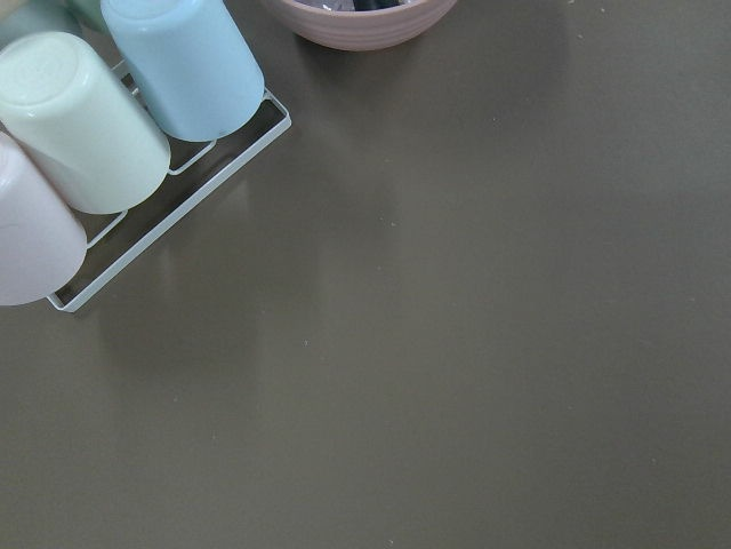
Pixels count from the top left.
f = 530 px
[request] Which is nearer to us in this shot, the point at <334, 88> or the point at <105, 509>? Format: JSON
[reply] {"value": "point at <105, 509>"}
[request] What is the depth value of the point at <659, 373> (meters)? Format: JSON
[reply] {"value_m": 0.382}
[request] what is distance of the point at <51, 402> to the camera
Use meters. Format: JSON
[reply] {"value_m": 0.388}
